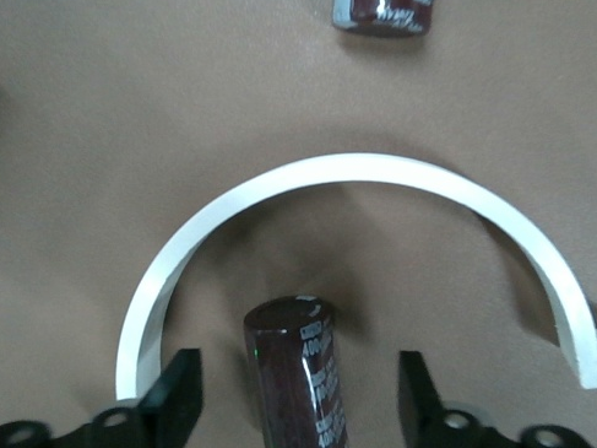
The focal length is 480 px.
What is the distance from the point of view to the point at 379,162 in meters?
0.150

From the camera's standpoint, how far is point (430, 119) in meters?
0.157

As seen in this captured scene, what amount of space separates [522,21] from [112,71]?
13.8 cm

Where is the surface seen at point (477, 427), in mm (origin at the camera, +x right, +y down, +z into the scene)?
(42, 47, 109)

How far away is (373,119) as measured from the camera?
159mm

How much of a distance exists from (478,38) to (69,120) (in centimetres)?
14.3

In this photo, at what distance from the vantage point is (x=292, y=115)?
16.2cm

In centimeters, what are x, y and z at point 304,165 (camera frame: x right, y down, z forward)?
(0.2, -1.9, 15.2)

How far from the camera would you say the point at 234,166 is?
167 mm

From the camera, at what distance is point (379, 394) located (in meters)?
0.182

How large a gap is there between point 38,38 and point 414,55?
0.128 m

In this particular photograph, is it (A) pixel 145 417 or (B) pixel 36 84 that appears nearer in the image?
(A) pixel 145 417

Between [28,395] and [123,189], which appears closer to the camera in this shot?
[123,189]

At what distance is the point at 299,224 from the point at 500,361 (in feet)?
0.296

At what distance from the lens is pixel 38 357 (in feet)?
0.630

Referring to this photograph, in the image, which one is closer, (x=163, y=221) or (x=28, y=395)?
(x=163, y=221)

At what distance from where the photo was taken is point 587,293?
164mm

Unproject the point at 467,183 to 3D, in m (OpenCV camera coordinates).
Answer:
(0.053, -0.013, 0.145)

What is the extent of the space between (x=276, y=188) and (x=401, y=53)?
0.061 m

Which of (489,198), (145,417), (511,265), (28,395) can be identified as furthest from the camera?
(28,395)

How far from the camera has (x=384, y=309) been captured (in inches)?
6.83

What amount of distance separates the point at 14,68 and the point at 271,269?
11.3 cm

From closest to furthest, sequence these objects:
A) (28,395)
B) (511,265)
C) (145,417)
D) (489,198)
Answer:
(145,417), (489,198), (511,265), (28,395)
